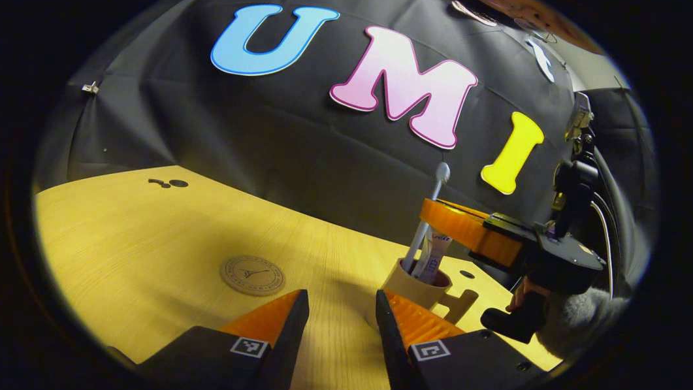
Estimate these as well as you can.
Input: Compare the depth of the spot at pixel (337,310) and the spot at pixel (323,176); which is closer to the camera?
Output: The spot at pixel (337,310)
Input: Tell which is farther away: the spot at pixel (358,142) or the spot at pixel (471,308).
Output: The spot at pixel (358,142)
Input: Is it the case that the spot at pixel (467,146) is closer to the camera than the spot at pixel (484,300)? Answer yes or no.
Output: No
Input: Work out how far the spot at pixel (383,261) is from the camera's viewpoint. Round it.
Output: Roughly 46 centimeters
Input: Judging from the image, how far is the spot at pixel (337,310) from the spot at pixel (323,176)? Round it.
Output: Roughly 39 centimeters
